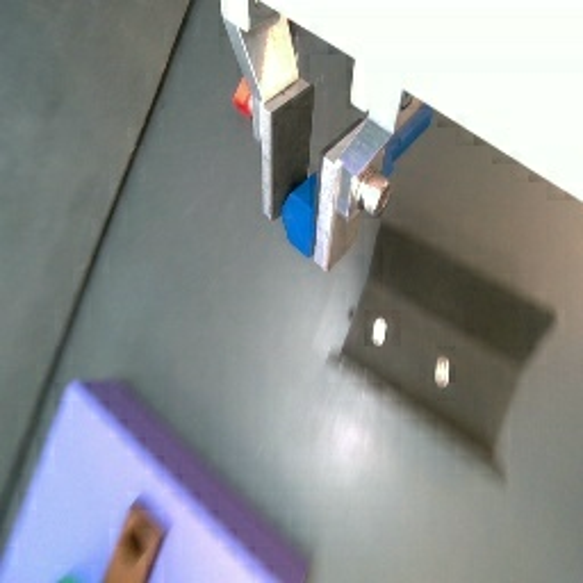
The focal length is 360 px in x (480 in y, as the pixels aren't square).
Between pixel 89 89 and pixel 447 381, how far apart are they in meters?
0.386

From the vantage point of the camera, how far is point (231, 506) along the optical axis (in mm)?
288

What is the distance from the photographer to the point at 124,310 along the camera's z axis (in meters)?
0.371

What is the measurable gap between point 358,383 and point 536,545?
14.3cm

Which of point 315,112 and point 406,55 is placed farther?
point 315,112

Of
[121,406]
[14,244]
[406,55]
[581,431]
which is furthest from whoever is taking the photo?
[14,244]

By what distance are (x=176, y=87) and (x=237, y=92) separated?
0.092 metres

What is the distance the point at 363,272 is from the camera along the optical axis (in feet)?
0.980

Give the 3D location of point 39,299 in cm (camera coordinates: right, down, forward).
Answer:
(-25.6, 0.4, 36.9)

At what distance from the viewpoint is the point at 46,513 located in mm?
306

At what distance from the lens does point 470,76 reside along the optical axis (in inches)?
2.55

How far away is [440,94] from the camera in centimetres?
7.1

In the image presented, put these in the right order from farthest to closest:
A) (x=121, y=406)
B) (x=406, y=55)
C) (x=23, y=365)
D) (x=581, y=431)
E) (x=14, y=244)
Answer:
1. (x=23, y=365)
2. (x=14, y=244)
3. (x=121, y=406)
4. (x=581, y=431)
5. (x=406, y=55)

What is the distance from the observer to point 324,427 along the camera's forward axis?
11.58 inches

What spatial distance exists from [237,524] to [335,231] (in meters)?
0.214

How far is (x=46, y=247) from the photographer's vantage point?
363 millimetres

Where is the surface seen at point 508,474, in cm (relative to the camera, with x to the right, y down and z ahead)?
(15.9, 9.6, 25.0)

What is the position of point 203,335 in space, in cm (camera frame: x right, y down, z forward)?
(-7.7, 3.0, 33.9)

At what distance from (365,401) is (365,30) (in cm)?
24.1

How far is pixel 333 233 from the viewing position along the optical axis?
0.430ft

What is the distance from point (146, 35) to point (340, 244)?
0.338 meters

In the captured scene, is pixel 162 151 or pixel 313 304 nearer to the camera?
pixel 313 304

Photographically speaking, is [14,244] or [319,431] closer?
[319,431]
